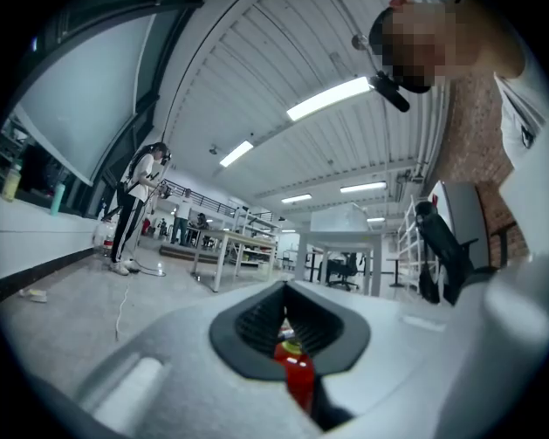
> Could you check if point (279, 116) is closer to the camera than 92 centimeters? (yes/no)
No.
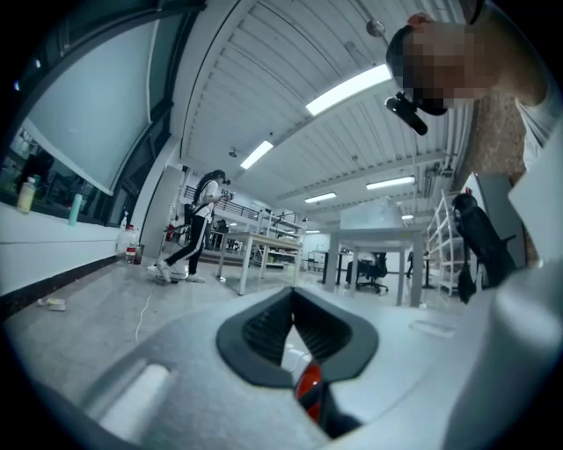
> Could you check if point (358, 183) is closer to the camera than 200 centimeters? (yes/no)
No.
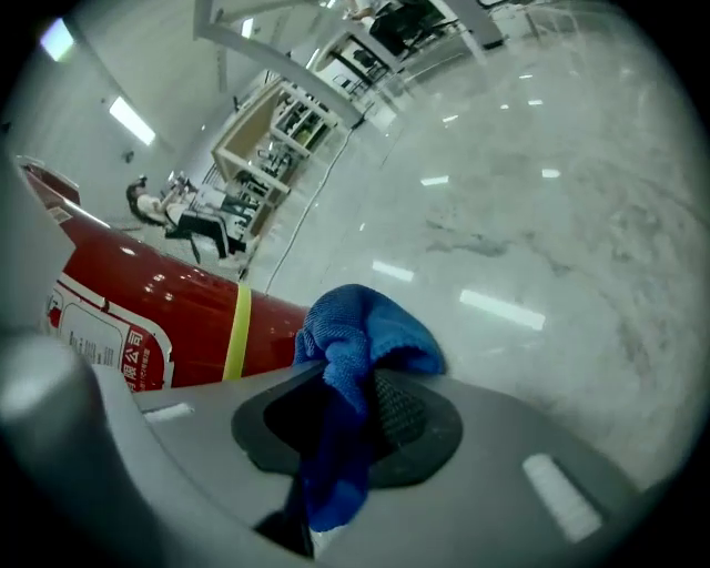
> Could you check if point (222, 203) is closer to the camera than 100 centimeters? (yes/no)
No.
